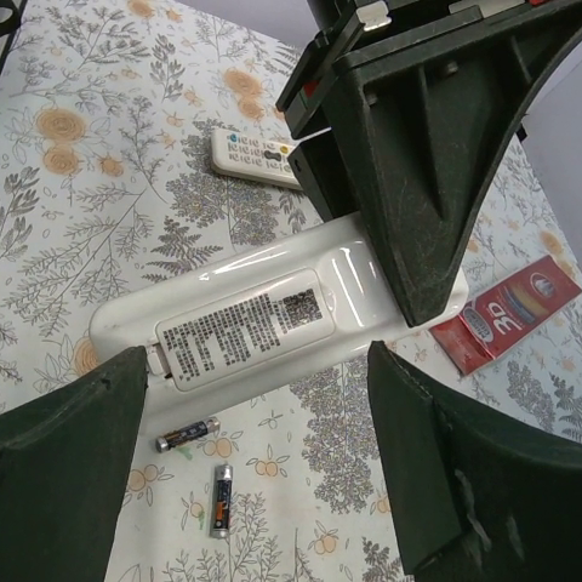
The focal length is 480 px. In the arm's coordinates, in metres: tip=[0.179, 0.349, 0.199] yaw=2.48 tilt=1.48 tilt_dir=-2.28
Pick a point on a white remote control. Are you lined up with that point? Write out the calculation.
White remote control: pixel (243, 157)
Going straight down, the gripper lands at: (248, 366)
Error right in the picture ≈ 0.047 m
Error up in the picture ≈ 0.284 m
Picture right, in the arm's axes = (cos(yaw), sin(yaw)) = (cos(2.48), sin(2.48)) = (-0.789, 0.614)
Picture up, in the arm's axes = (-sin(yaw), cos(yaw)) = (-0.614, -0.789)
Move = error right × picture right + error up × picture up = 0.047 × (-0.789, 0.614) + 0.284 × (-0.614, -0.789) = (-0.211, -0.195) m
New position = tip + move = (0.179, 0.349) + (-0.211, -0.195) = (-0.032, 0.154) m
Length of the move = √((-0.211)² + (-0.195)²) = 0.287 m
Lined up (within 0.02 m)? 0.287 ≥ 0.02, so no
